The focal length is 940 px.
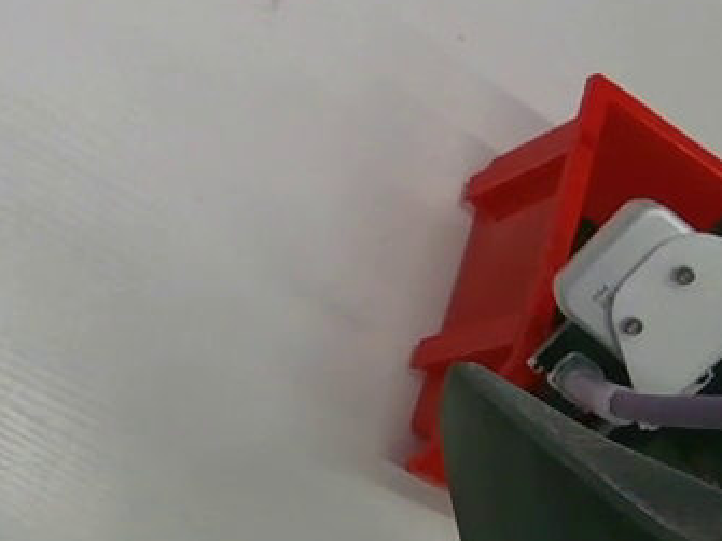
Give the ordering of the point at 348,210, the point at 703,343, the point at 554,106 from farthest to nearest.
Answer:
the point at 554,106
the point at 348,210
the point at 703,343

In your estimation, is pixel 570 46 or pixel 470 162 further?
pixel 570 46

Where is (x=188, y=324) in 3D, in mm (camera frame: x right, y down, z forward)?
(-70, 22, 369)

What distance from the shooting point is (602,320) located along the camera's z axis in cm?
28.2

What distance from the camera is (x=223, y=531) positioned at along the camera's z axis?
35.7 cm

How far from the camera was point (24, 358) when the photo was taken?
0.331 metres

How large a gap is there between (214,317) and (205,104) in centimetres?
9.3

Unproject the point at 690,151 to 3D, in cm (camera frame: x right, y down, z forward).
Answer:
(14.0, -5.1, 43.1)

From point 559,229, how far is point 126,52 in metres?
0.190

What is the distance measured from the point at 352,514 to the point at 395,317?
0.088 metres

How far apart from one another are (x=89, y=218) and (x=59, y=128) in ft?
0.126

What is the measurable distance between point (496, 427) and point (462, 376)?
0.021 metres

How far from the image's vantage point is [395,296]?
0.426 metres

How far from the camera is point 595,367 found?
28.3 cm

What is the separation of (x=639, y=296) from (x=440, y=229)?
177mm

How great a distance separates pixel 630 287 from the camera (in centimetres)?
27.8

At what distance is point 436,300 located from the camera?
0.438m

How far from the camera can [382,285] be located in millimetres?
423

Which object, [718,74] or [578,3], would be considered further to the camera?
[718,74]

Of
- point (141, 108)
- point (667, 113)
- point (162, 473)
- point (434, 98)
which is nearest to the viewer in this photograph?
point (162, 473)

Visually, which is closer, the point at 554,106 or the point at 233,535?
the point at 233,535

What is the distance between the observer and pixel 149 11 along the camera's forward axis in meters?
0.392

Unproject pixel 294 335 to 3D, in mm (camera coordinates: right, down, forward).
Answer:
(-29, 27, 394)
